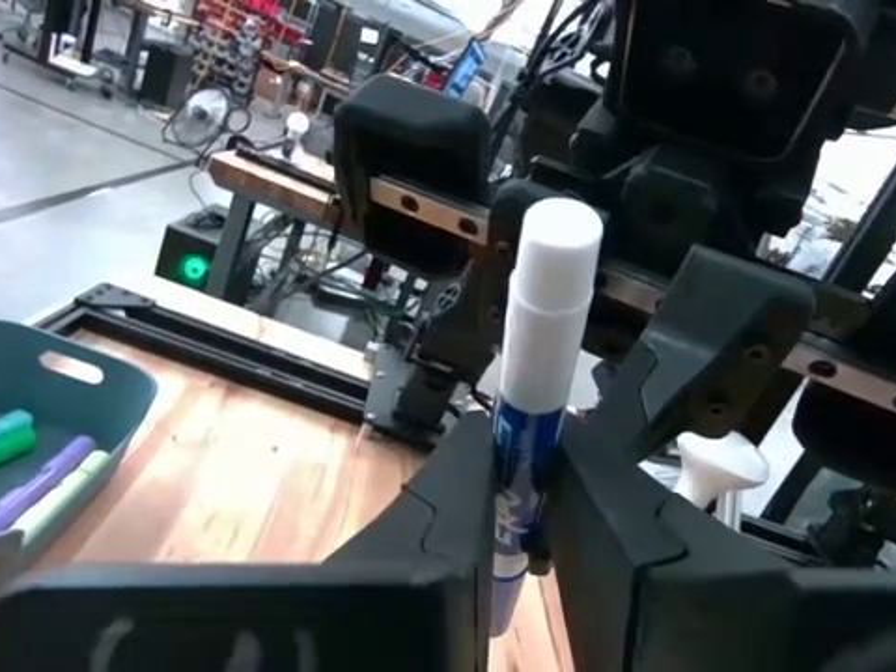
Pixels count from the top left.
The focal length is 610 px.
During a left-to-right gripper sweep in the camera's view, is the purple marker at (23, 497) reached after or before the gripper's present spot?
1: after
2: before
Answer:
2
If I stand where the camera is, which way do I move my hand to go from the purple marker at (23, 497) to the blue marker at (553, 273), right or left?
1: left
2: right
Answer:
2
